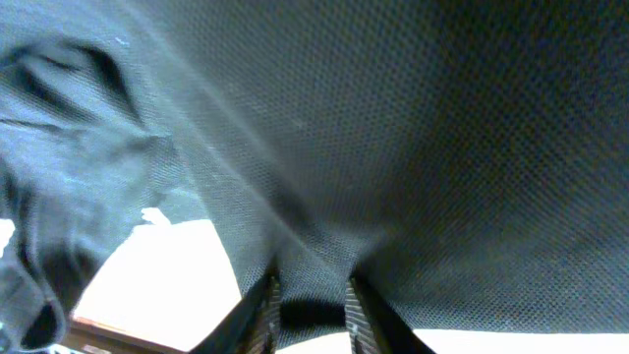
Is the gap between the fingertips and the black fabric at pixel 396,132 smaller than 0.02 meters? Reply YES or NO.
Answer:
NO
